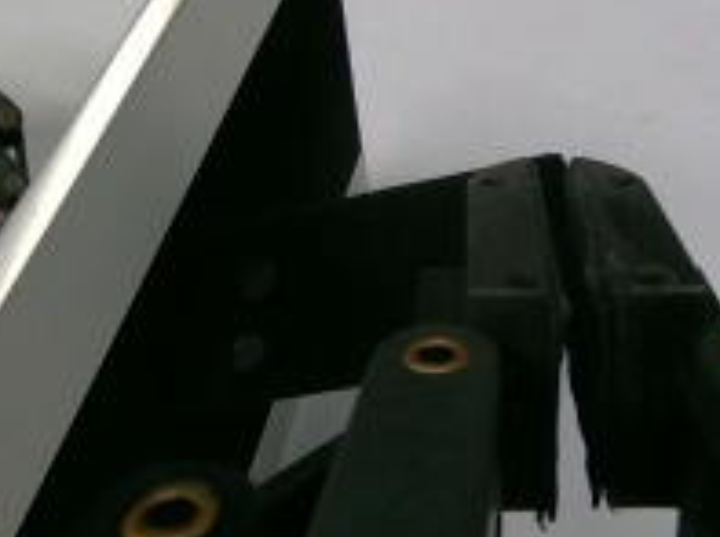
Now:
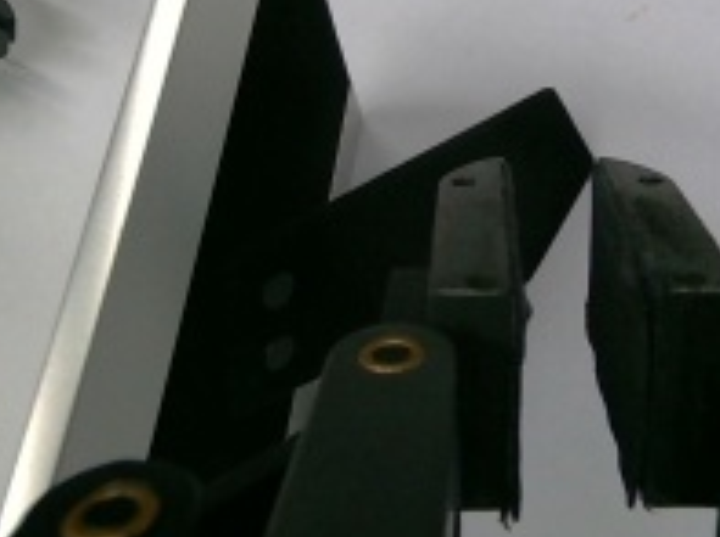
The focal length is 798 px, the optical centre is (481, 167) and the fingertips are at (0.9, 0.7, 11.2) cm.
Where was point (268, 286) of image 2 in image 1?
[246, 275]
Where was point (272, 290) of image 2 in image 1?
[250, 280]
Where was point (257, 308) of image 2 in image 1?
[235, 297]
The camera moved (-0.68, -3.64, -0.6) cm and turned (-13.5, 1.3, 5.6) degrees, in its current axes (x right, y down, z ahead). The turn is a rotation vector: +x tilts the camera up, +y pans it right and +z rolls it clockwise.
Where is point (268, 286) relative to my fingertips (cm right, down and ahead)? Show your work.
Same point in image 1: (246, 275)
Lens distortion: small
With the camera's turn undone = (246, 275) rotated by (13.5, -1.3, -5.6) degrees = (230, 110)
Disparity in y = 110 - 286 = -176 px
Pixels from centre = 110 - 167 = -57 px
Depth = (focal length * move down - pixels from centre * move ahead) / disparity = (798 * (-3.64) - (-57) * (-0.6)) / (-176) = (-2904.72 - 34.2) / (-176) = -2938.92 / (-176) = 16.7 cm
Right of the camera = (x - centre x) * depth / focal length = (268 - 481) * 16.7 / 798 = -4.5 cm
Down from the camera = (y - centre y) * depth / focal length = (286 - 167) * 16.7 / 798 = 2.5 cm
From the fingertips = (right, down, depth) - fingertips = (-4.5, 2.5, 16.7) - (0.9, 0.7, 11.2) = (-5.4, 1.8, 5.5) cm
Would closing now pinch that exact spot? no
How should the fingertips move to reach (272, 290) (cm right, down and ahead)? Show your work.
Same point in image 1: (250, 280)
Lens distortion: small
With the camera's turn undone = (250, 280) rotated by (13.5, -1.3, -5.6) degrees = (235, 114)
Disparity in y = 114 - 290 = -176 px
Pixels from centre = 114 - 167 = -53 px
Depth = (focal length * move down - pixels from centre * move ahead) / disparity = (798 * (-3.64) - (-53) * (-0.6)) / (-176) = (-2904.72 - 31.8) / (-176) = -2936.52 / (-176) = 16.7 cm
Right of the camera = (x - centre x) * depth / focal length = (272 - 481) * 16.7 / 798 = -4.4 cm
Down from the camera = (y - centre y) * depth / focal length = (290 - 167) * 16.7 / 798 = 2.6 cm
From the fingertips = (right, down, depth) - fingertips = (-4.4, 2.6, 16.7) - (0.9, 0.7, 11.2) = (-5.3, 1.9, 5.5) cm
Would closing now pinch that exact spot? no
